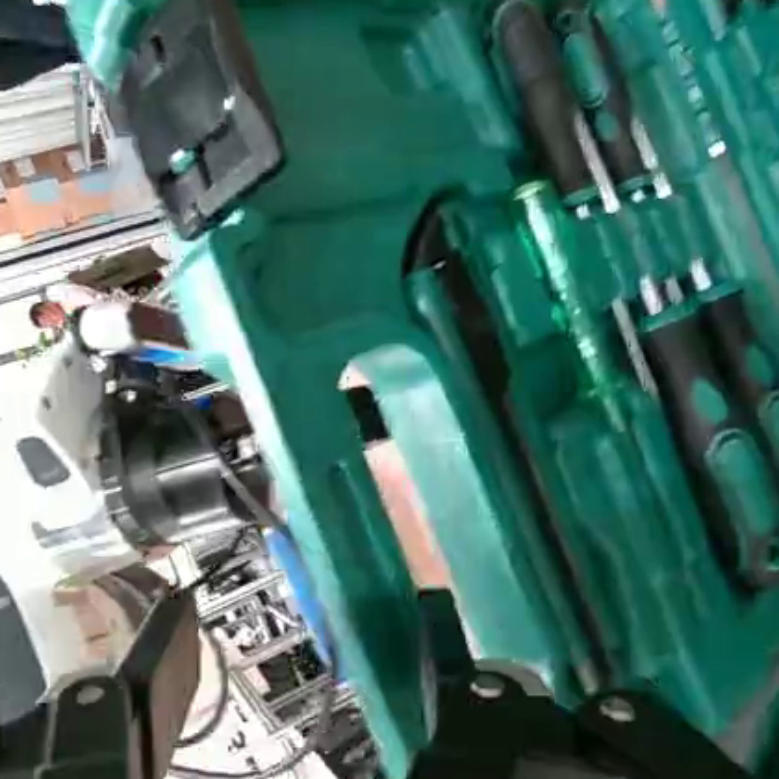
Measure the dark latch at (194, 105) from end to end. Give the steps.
Actual size ≈ 4.4 cm
Opposite edges: (159, 8), (231, 207)
Size in the image = sqrt((231 - 159)^2 + (207 - 8)^2) = 212 px
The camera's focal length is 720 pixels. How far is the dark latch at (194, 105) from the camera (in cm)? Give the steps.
Distance = focal length * actual size / size in the image = 720 * 4.4 / 212 = 14.9 cm
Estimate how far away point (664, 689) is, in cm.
20.1
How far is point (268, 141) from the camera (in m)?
0.137
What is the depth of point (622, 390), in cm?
21.6
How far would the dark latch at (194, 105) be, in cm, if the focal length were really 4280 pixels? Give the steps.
Distance = focal length * actual size / size in the image = 4280 * 4.4 / 212 = 88.8 cm
